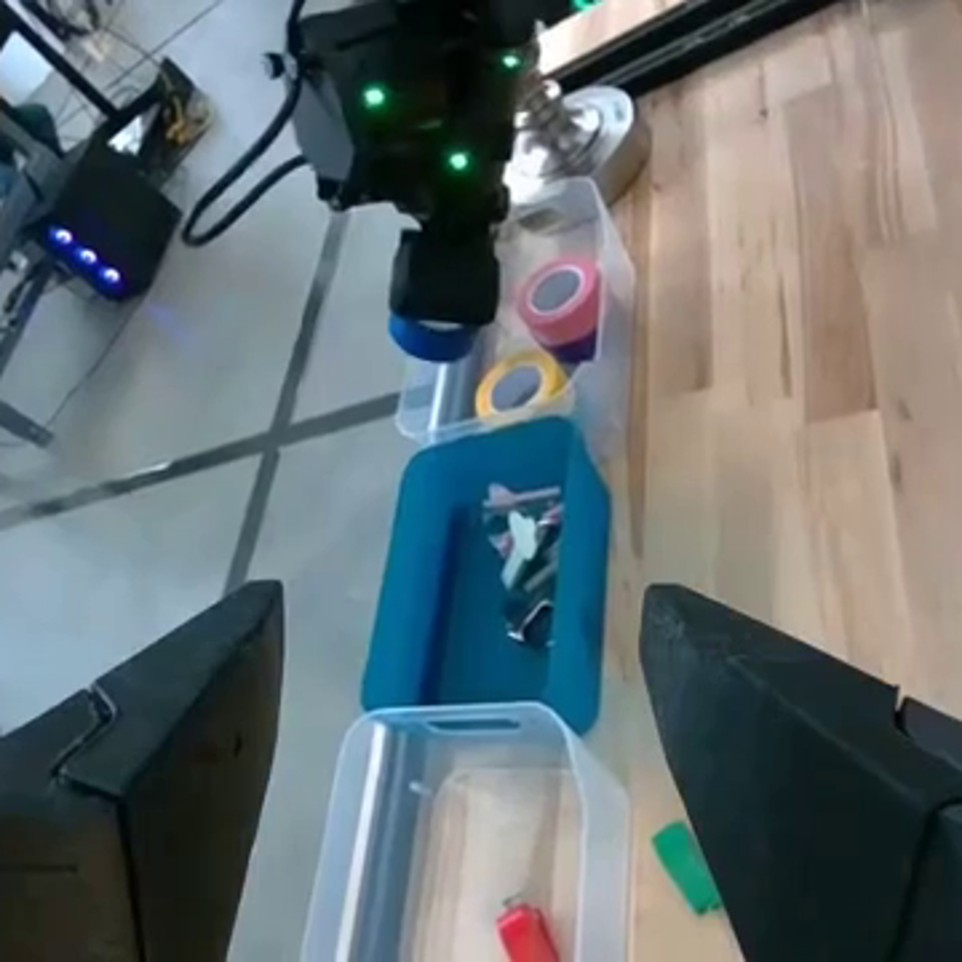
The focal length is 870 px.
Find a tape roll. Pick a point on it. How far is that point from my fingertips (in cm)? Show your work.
Where the fingertips would meet: pixel (474, 640), depth: about 11.0 cm
Tape roll: pixel (527, 378), depth: about 58.2 cm
Ahead = object depth - fingertip depth = 58.2 - 11.0 = 47.2 cm
Right of the fingertips: about 8.0 cm
Down from the fingertips: about -9.3 cm
Distance = sqrt(ahead^2 + right^2 + down^2) = sqrt(47.2^2 + 8.0^2 + (-9.3)^2) = 48.8 cm
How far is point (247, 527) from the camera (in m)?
2.360
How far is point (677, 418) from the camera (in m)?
0.552
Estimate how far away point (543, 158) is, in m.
0.712
